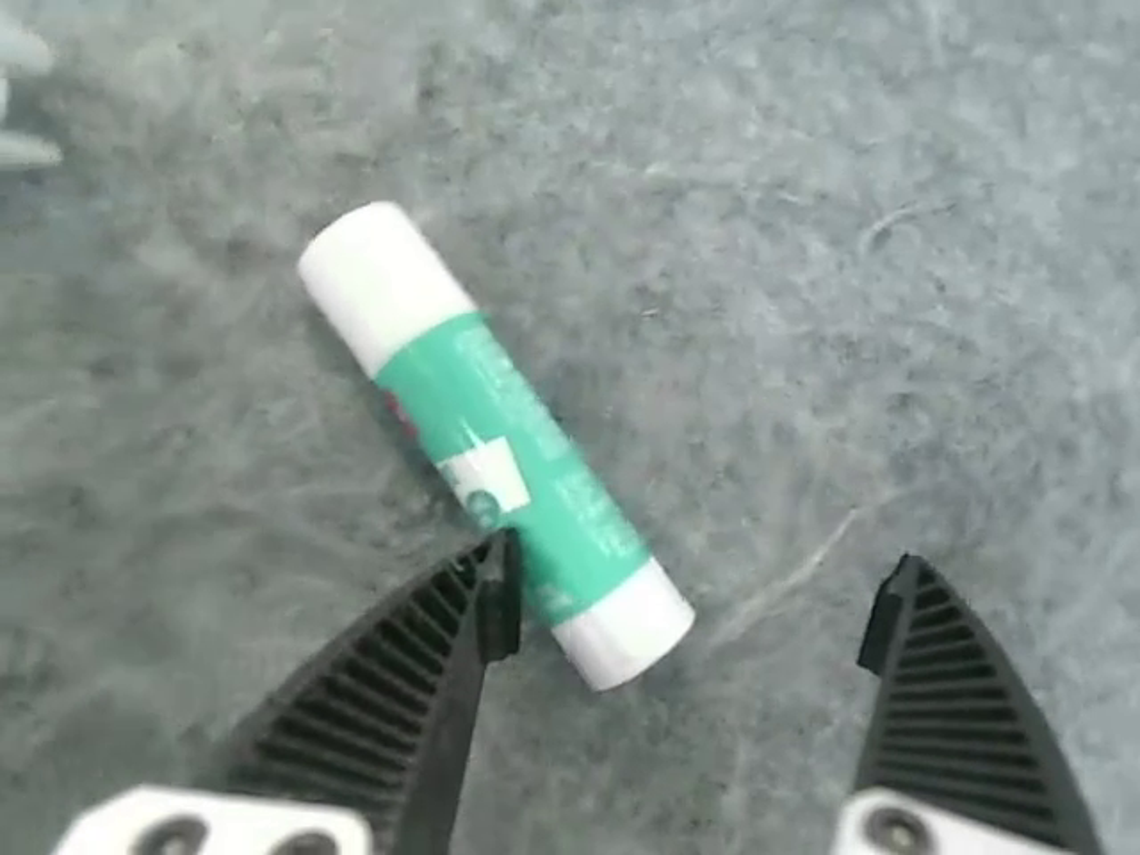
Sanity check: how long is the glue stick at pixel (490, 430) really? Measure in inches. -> 3.3 in end to end.
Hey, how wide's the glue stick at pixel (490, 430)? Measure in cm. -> Around 2.0 cm across.
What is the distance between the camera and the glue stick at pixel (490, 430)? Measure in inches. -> The camera is 4.8 in from the glue stick at pixel (490, 430).
